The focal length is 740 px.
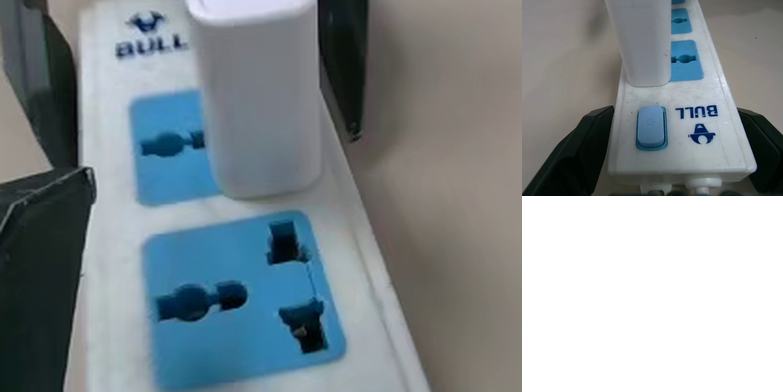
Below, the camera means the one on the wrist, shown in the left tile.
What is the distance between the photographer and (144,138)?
0.553 feet

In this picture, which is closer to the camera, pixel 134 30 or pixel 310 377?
pixel 310 377

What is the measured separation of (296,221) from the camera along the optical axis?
0.496 feet

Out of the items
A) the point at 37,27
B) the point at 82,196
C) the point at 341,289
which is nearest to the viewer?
the point at 82,196

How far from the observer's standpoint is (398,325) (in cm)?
13.8

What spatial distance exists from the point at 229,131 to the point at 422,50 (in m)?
0.113

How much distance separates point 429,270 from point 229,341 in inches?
2.67

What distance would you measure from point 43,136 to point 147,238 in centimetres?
5.9

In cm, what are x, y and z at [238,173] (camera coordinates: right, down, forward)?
(-0.5, -0.5, 15.2)

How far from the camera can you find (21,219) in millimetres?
77

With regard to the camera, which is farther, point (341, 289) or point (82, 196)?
point (341, 289)

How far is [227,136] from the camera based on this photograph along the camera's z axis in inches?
5.76

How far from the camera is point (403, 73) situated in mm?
228

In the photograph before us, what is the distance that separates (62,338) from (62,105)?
0.373ft

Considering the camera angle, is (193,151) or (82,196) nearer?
(82,196)

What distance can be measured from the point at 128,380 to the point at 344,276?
0.146 feet

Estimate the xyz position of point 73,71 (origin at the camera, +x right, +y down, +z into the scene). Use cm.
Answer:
(-5.2, -3.5, 20.2)

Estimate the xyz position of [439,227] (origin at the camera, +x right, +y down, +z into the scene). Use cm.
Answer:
(4.6, 0.8, 19.2)

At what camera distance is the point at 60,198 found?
0.297ft

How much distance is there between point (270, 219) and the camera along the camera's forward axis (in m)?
0.152

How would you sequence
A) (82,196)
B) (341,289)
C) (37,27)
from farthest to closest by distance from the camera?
(37,27) → (341,289) → (82,196)

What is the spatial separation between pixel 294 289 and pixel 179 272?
0.074 ft

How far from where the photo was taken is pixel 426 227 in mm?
193
